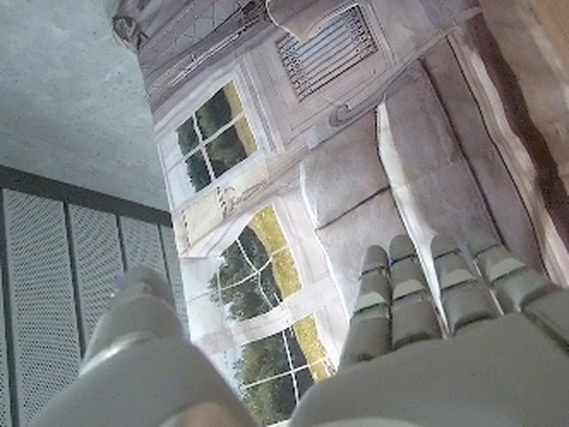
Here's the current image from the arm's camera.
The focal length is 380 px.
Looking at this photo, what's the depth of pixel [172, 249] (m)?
Pixel [172, 249] lies at roughly 1.965 metres from the camera.
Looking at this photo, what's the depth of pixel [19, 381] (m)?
Pixel [19, 381] lies at roughly 1.266 metres from the camera.
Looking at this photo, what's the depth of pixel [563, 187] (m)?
Pixel [563, 187] lies at roughly 0.469 metres from the camera.
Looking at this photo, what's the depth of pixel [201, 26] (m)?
Pixel [201, 26] lies at roughly 1.022 metres from the camera.
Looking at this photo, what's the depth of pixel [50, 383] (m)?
Pixel [50, 383] lies at roughly 1.321 metres from the camera.
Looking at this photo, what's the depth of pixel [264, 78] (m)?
Pixel [264, 78] lies at roughly 0.863 metres from the camera.
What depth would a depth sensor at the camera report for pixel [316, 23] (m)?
Pixel [316, 23] has a depth from the camera of 0.817 metres.
